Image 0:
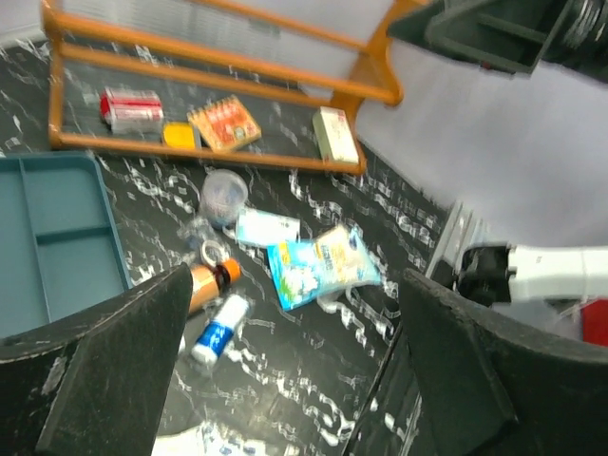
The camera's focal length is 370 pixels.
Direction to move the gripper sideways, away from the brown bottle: right.
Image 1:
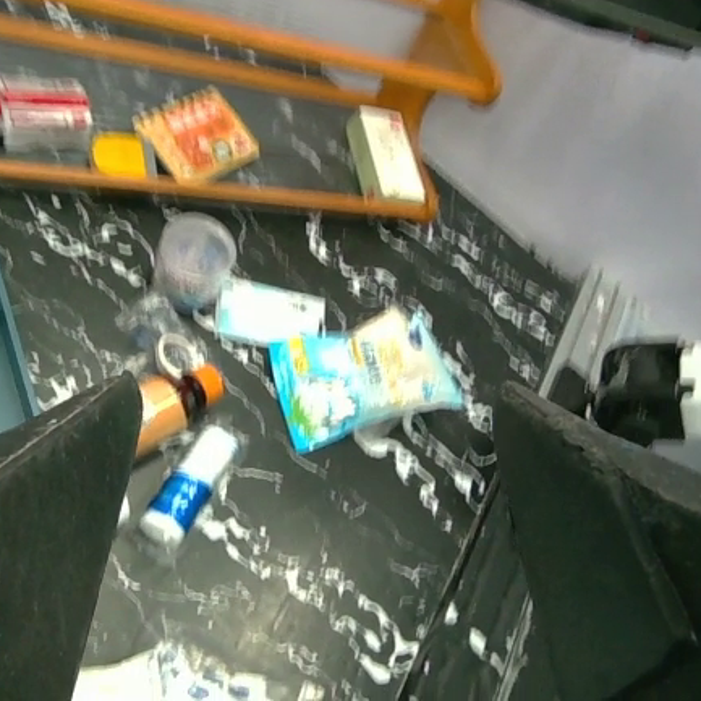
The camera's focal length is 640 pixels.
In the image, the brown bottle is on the left.
